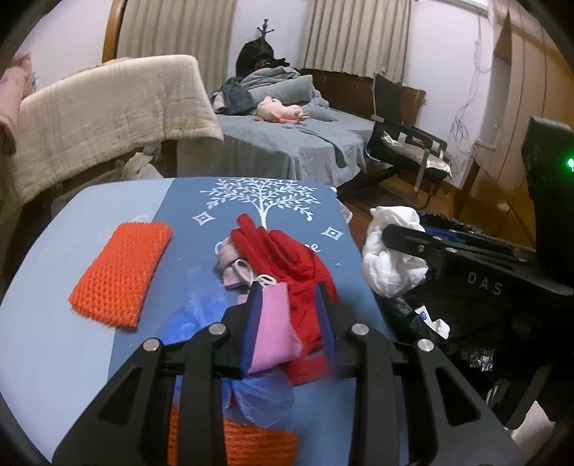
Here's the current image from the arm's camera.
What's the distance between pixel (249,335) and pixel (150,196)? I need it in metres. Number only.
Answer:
0.358
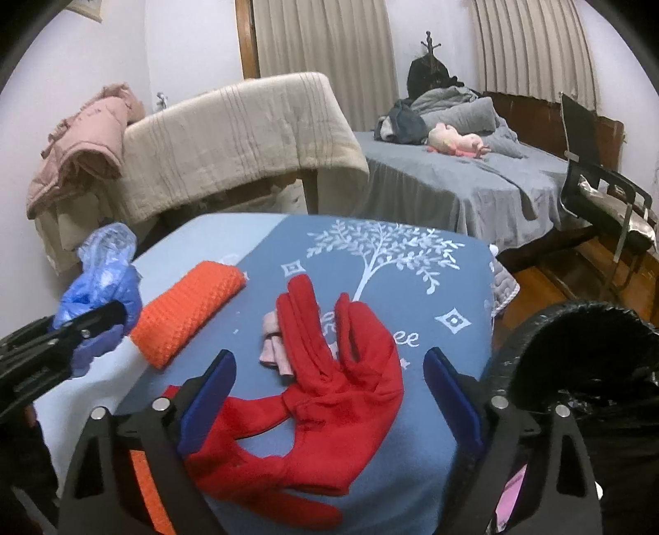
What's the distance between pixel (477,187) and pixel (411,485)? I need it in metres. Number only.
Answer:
0.810
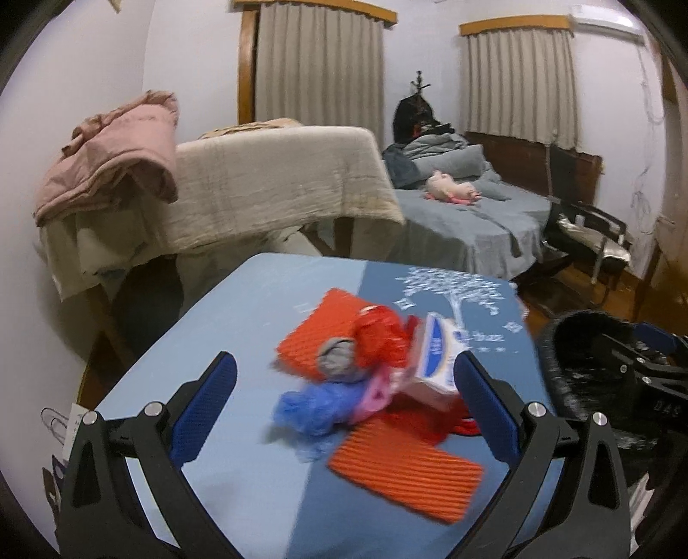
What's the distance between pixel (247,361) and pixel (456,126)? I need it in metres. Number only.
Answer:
3.622
